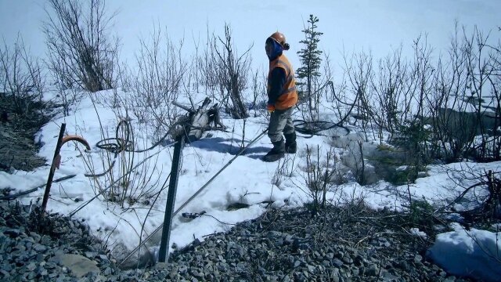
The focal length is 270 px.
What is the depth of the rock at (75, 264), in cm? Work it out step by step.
Opposite edges: (60, 254), (96, 273)
True size ≈ 35.9 cm
Size in pixels = √((96 − 60)² + (273 − 254)²) = 41 px
Depth = focal length × true size ÷ size in pixels = 270 × 35.9 ÷ 41 = 236.4 cm
